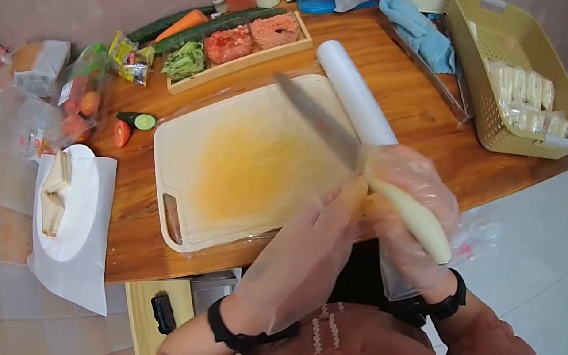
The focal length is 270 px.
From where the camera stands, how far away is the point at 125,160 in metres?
0.465

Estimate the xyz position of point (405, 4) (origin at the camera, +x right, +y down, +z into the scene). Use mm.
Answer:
(235, -344, 418)

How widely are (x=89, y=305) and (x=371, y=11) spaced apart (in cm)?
82.4

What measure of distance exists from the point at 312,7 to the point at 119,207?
0.559 metres

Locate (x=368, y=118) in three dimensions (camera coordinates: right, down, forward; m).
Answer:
(0.119, -0.085, 0.369)

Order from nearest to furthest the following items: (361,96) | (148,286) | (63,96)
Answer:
(361,96) → (63,96) → (148,286)

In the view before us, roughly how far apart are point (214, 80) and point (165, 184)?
0.684 feet

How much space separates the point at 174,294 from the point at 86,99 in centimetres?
54.4

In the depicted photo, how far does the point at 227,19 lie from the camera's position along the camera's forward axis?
48.9cm

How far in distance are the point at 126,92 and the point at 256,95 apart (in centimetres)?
35.0

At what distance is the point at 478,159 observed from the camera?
0.364 m

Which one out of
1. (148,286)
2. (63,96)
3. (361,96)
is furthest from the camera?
(148,286)

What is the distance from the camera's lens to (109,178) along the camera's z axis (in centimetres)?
43.5

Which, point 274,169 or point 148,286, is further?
point 148,286

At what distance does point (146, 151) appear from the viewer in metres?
0.458

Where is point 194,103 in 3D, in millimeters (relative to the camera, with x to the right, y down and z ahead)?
(-168, -139, 481)

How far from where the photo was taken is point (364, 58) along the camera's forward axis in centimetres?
45.6

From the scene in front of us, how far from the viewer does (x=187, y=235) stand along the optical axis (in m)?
0.393

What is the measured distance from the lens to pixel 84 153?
0.463 meters

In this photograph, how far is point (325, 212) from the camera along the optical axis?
21.5cm

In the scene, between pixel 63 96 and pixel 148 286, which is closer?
pixel 63 96

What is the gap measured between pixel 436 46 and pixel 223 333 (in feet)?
1.814
